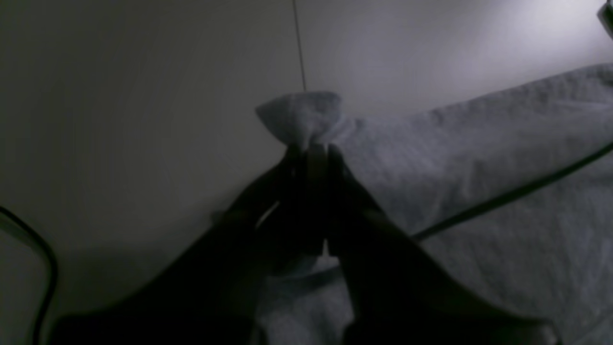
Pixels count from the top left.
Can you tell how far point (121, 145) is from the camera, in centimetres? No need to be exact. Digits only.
16
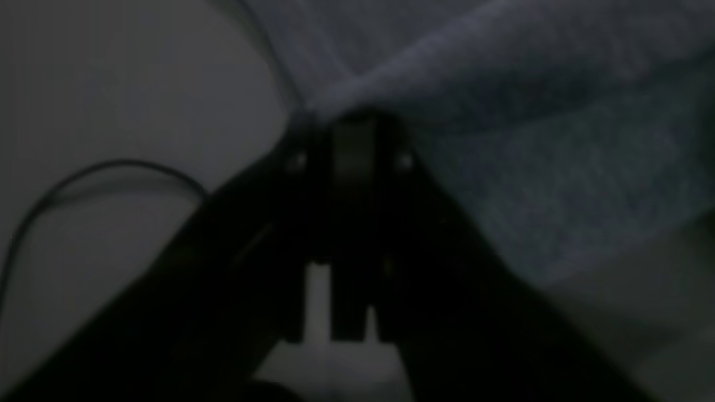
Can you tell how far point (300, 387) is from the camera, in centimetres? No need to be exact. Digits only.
19
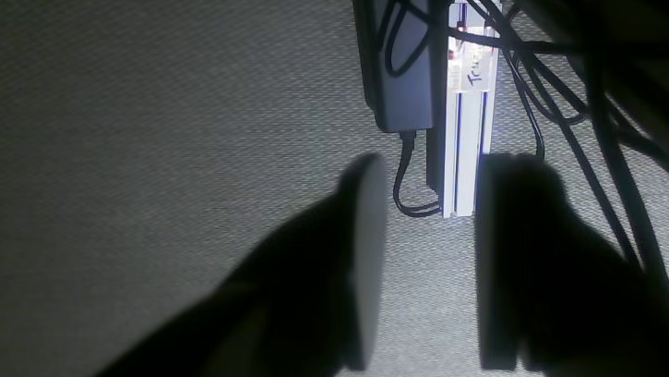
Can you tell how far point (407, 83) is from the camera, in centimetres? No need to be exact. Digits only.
59
